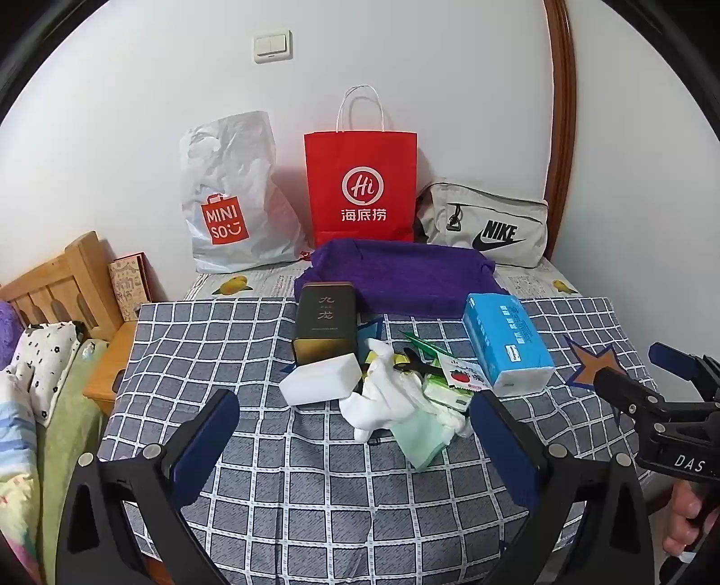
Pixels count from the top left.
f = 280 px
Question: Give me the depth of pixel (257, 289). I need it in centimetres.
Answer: 50.8 cm

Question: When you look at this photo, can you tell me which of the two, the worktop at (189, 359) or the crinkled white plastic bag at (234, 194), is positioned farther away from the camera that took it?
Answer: The crinkled white plastic bag

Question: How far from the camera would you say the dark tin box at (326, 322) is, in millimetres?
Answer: 339 mm

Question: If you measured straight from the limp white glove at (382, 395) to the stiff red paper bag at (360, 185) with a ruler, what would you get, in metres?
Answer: 0.435 m

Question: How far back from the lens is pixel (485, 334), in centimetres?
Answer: 33.6 cm

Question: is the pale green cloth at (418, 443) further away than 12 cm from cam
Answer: Yes

